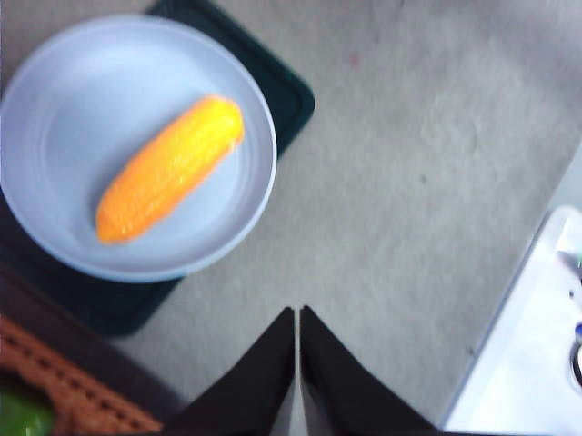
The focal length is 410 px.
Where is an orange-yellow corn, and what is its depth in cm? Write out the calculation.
Location: (168, 167)
Endpoints: (97, 235), (236, 104)
Span in pixels = sqrt((236 - 97)^2 + (235 - 104)^2) = 191 px
Real span: about 14.7 cm
Distance from the camera = focal length * real span / span in pixels = 410 * 14.7 / 191 = 31.6 cm
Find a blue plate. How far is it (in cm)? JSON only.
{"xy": [83, 91], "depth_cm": 33.8}
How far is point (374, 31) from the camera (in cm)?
41.9
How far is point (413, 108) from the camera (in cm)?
41.5
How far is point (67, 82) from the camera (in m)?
0.332
